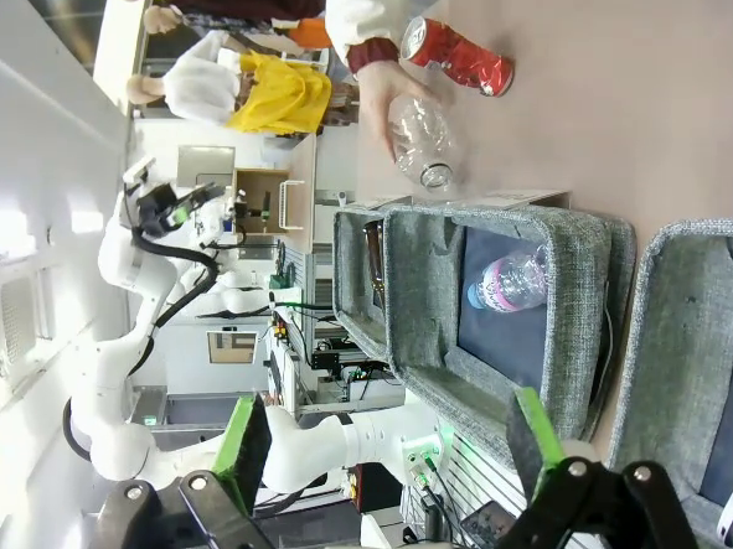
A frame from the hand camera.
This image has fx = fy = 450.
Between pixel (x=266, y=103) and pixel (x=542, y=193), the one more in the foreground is pixel (x=542, y=193).
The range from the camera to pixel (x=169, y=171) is 5.16 metres.
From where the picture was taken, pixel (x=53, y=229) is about 2.90 metres away.
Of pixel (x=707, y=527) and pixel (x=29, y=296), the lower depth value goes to pixel (x=707, y=527).
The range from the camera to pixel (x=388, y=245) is 0.55 metres.
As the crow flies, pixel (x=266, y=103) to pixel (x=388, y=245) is 1.91 metres.
